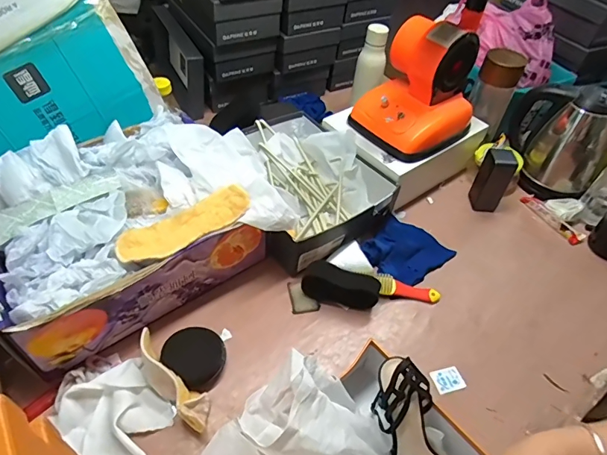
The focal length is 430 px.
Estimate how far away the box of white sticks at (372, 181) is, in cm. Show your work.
Edge pixels: (251, 128), (324, 258)
Actual span ≈ 30.1 cm
Span in the image = √((324 - 251)² + (258 - 128)²) = 149 px
Depth = focal length × actual span / span in the image = 430 × 30.1 / 149 = 86.9 cm
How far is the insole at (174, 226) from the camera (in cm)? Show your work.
Edge pixels: (116, 257), (250, 197)
Actual span ≈ 21.9 cm
Span in the image = √((250 - 116)² + (257 - 197)²) = 147 px
Depth = focal length × actual span / span in the image = 430 × 21.9 / 147 = 64.1 cm
